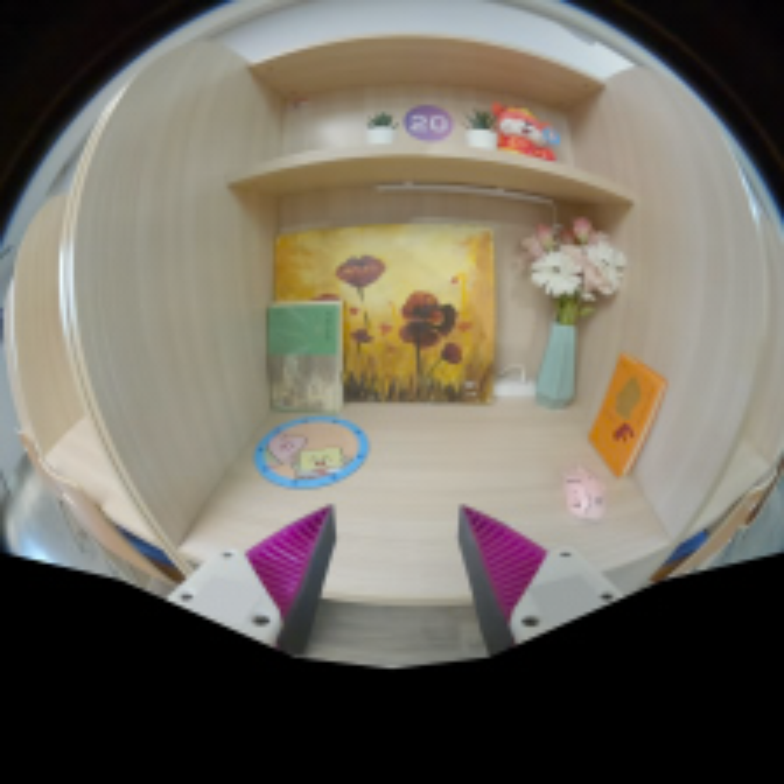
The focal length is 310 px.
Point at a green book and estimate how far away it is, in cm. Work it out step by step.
Position in the image: (302, 337)
Opposite edges: (304, 302), (304, 411)
Span in pixels = 411 - 302 = 109 px
Actual span ≈ 23.8 cm
Distance from the camera = focal length × actual span / span in pixels = 310 × 23.8 / 109 = 67.7 cm
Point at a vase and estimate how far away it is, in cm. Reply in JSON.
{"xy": [558, 372], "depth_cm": 59.6}
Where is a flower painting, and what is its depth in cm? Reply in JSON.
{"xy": [418, 299], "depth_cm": 63.0}
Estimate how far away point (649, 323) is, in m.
0.378
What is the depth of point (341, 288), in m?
0.641
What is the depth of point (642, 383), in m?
0.378
